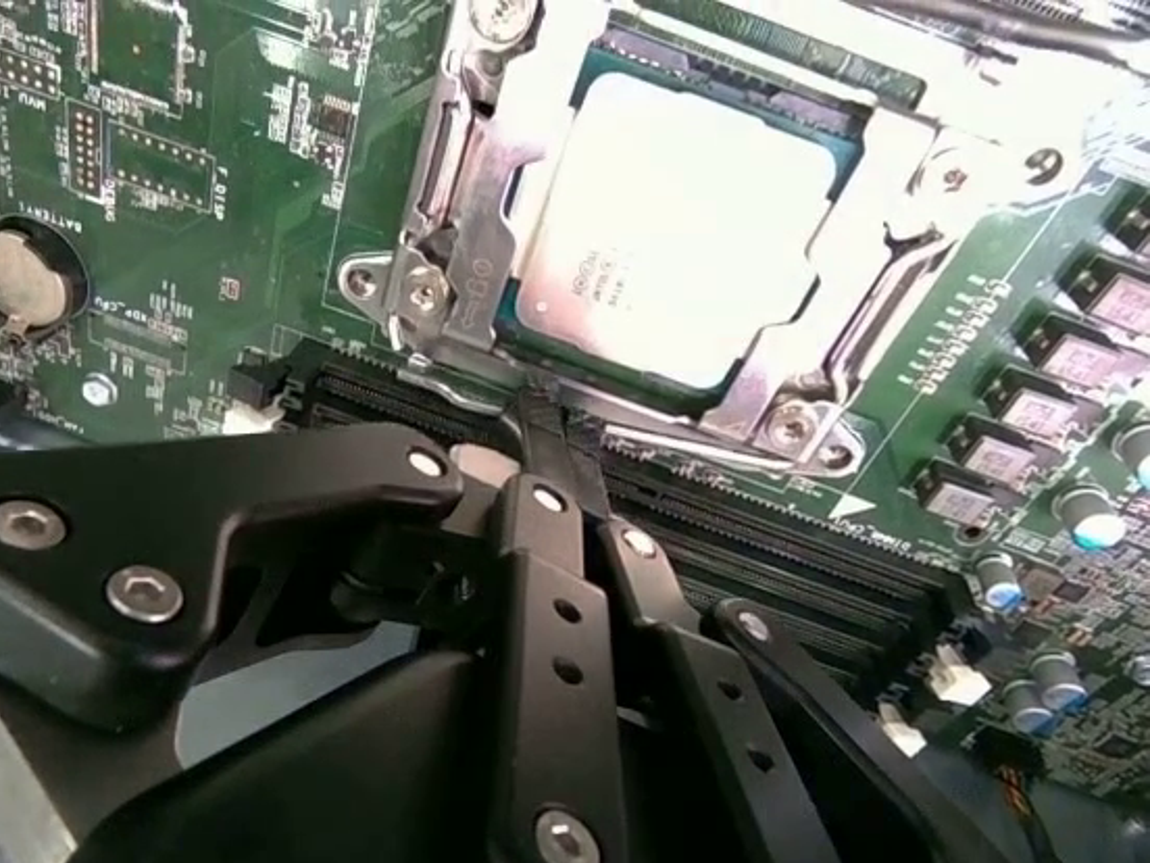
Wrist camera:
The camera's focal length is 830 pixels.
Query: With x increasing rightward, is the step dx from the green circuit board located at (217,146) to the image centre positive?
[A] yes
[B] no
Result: A
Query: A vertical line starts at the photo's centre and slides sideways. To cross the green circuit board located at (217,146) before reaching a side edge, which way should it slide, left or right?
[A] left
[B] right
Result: A
